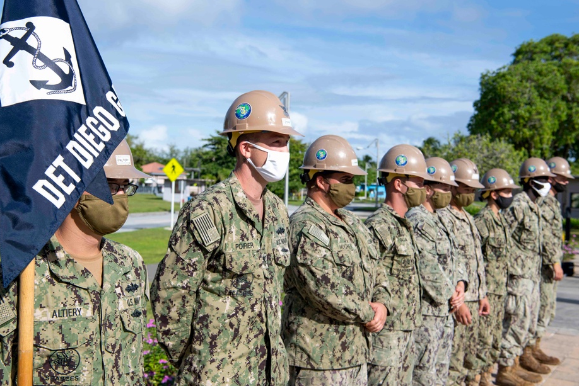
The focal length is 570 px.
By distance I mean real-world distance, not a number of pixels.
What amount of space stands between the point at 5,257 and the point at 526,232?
6.63m

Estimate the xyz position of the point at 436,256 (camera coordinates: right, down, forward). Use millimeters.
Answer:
(1347, 583, 5186)

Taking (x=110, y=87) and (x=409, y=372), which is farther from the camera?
(x=409, y=372)

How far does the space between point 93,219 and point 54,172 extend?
1.02 feet

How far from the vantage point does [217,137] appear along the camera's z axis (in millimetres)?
43157

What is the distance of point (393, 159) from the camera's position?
5.15 metres

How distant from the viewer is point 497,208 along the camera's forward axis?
280 inches

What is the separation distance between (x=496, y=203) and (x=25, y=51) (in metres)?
6.04

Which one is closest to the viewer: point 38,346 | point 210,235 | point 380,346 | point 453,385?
point 38,346

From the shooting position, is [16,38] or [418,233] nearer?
[16,38]

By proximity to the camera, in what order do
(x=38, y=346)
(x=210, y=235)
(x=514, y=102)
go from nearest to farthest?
1. (x=38, y=346)
2. (x=210, y=235)
3. (x=514, y=102)

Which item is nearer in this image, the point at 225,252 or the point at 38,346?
the point at 38,346

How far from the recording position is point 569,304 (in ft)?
36.9

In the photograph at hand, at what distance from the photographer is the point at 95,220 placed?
2.56m

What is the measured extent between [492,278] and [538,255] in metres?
1.08

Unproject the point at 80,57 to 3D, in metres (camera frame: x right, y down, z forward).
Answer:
(-0.93, -0.60, 2.52)

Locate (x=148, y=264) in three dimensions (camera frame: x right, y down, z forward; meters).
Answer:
(-3.08, 1.56, 12.35)

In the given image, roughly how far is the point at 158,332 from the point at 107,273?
2.00 feet

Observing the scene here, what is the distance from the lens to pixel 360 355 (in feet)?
12.8

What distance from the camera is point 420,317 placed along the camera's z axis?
193 inches

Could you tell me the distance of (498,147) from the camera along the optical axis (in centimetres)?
2762

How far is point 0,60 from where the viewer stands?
235 cm

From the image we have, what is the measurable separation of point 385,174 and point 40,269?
3473 millimetres
